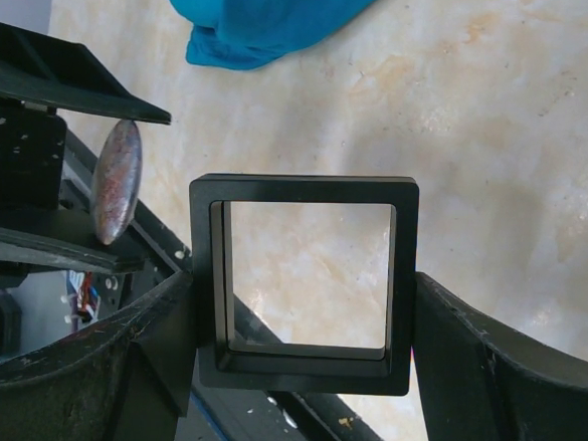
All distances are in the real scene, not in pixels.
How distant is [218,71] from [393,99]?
6.23 inches

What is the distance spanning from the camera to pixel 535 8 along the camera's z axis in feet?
0.567

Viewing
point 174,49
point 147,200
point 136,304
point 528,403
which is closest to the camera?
point 528,403

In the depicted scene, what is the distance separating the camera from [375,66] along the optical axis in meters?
0.229

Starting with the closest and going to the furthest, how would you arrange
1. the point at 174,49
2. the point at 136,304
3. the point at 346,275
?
the point at 136,304, the point at 346,275, the point at 174,49

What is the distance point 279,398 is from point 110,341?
0.744ft

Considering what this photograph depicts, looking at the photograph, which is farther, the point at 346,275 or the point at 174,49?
the point at 174,49

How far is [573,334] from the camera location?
0.545 feet

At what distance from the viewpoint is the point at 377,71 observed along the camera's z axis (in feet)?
0.749

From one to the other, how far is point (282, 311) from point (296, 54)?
16.4 centimetres

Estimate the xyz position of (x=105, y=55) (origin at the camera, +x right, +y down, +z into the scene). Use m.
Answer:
(-0.200, -0.175, 0.470)

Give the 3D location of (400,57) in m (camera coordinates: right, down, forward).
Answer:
(0.054, -0.083, 0.218)

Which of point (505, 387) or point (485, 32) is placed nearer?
point (505, 387)

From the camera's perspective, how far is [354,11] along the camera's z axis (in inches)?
8.88

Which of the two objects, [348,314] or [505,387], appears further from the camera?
[348,314]

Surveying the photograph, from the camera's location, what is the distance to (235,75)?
0.313m

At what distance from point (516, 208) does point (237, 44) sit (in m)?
0.181

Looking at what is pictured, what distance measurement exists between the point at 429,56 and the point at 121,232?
6.32 inches

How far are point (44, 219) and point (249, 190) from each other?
0.305 feet

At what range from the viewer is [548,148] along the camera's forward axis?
6.73 inches

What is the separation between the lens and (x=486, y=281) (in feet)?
0.623

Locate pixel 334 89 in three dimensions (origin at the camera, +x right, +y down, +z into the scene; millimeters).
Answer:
(23, -75, 249)

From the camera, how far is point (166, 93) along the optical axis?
1.250 feet
